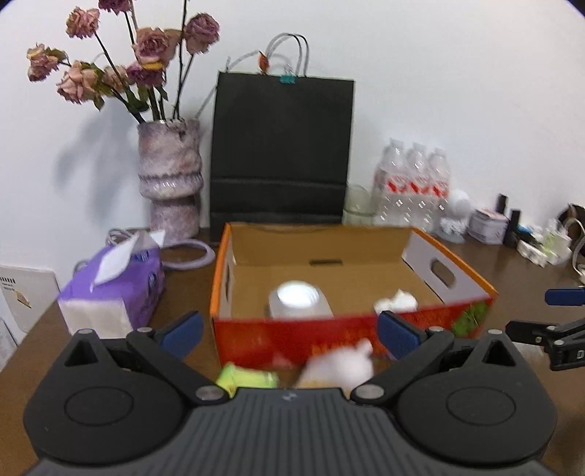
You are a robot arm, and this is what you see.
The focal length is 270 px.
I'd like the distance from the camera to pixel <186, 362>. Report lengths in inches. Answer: About 9.8 inches.
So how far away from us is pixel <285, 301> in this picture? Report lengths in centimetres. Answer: Looks like 26.1 centimetres.
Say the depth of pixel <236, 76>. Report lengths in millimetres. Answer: Looks like 409 millimetres.
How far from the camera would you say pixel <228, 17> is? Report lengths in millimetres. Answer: 428 millimetres or so.
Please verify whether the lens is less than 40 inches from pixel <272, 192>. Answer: Yes
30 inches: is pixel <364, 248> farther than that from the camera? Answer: No
